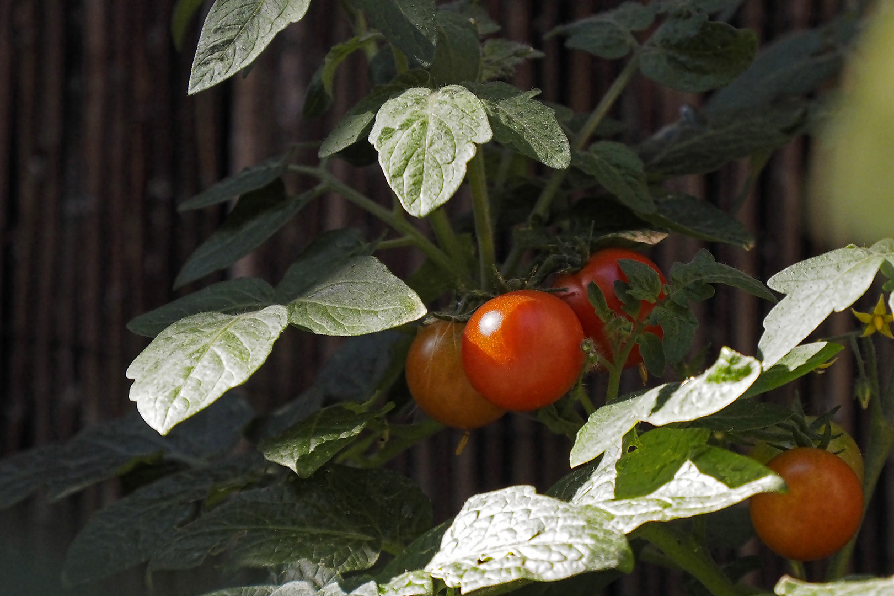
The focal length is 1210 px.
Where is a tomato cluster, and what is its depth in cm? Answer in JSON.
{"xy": [518, 347], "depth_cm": 30.0}
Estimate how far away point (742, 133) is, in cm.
38.5
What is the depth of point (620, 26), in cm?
38.6
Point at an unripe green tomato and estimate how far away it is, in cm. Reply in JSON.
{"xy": [833, 447], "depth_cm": 31.9}
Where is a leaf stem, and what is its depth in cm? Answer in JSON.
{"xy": [483, 217], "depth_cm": 33.9}
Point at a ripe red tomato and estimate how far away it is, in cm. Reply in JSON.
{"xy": [523, 350], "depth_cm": 30.0}
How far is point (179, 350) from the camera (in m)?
0.285
